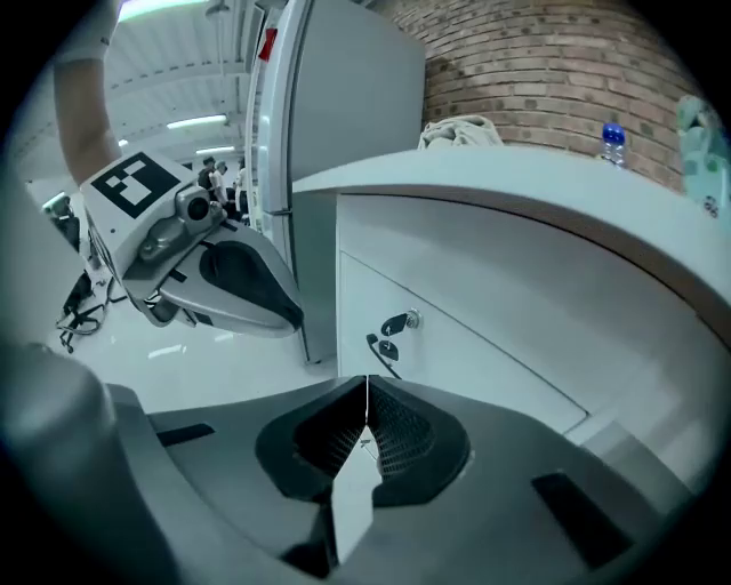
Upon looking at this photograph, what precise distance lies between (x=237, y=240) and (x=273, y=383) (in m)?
0.706

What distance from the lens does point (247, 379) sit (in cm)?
61.7

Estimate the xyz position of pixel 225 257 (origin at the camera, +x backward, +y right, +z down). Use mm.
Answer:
(-127, -124, -30)

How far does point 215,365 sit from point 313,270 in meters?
0.700

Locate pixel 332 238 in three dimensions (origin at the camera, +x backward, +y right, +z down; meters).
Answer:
(-0.548, -0.108, -0.176)

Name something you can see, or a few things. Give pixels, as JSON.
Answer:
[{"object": "tall white cabinet", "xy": [332, 104]}, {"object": "lock", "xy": [402, 323]}, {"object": "handle", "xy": [372, 339]}]

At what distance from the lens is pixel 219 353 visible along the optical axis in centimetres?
69.7

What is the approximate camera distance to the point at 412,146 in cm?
54.7

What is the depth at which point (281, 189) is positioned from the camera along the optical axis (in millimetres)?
386

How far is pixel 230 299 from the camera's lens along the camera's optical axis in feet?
0.371

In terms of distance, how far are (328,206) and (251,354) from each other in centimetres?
76.0

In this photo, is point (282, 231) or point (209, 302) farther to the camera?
point (282, 231)

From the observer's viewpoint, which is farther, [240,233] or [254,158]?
[254,158]

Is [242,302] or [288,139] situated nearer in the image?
[242,302]

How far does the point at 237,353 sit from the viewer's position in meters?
0.719

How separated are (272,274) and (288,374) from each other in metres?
0.705

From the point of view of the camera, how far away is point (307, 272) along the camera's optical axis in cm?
55.0

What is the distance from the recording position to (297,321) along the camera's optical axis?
0.141 m
